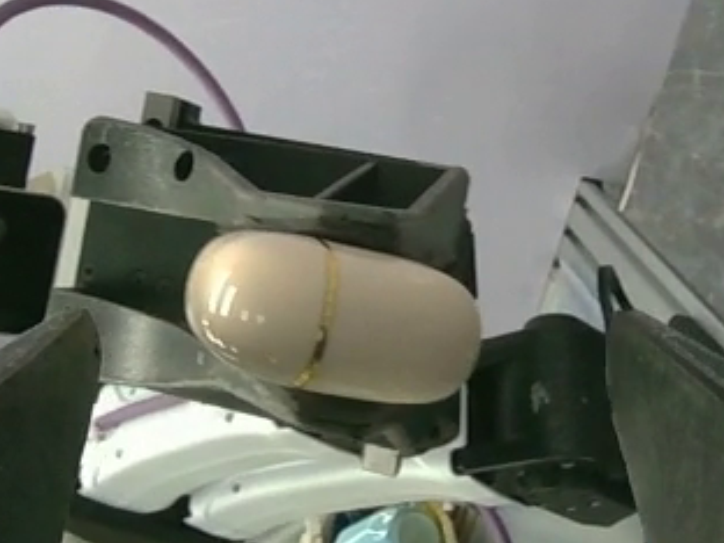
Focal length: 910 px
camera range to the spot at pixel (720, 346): 50.9cm
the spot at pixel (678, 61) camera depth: 61.6cm
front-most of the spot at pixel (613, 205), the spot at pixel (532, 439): The spot at pixel (532, 439)
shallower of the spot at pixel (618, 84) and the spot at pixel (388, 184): The spot at pixel (388, 184)
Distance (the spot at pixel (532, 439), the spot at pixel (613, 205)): 32.8cm
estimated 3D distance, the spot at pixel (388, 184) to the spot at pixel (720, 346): 35.4cm
